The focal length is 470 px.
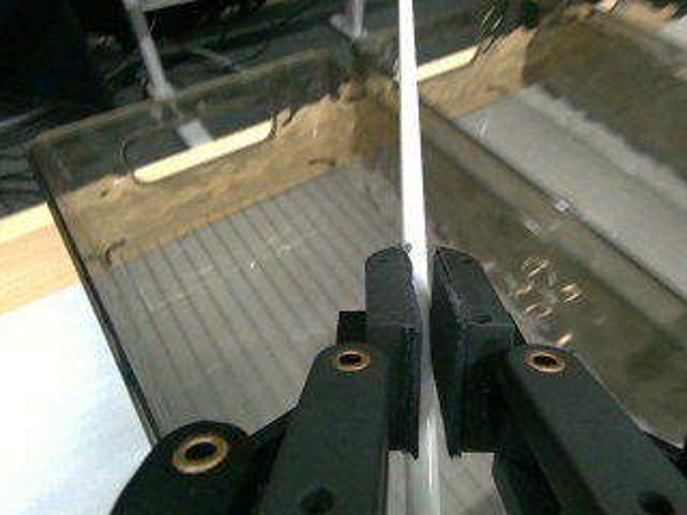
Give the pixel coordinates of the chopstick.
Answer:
(408,129)

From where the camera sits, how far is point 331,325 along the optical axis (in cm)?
24.1

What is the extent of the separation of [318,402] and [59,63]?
131.9 cm

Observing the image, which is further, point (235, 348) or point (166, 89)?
point (166, 89)

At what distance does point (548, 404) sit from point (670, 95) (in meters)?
0.321

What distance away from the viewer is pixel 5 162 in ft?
4.926

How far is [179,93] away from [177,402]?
15.1 centimetres

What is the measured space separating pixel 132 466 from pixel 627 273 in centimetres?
21.9

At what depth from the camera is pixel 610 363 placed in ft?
0.610

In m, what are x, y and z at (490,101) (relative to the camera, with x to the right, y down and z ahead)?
(0.119, -0.125, 0.366)

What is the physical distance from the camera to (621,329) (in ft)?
0.563

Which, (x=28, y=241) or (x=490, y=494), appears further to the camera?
(x=28, y=241)

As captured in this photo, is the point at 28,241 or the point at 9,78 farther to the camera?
the point at 9,78

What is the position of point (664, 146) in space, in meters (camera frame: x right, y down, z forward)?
(0.220, -0.076, 0.303)

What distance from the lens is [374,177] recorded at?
0.292 m

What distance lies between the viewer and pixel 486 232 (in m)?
0.216

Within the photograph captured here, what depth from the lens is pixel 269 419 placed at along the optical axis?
0.212 meters

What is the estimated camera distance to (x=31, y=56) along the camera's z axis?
1109 mm
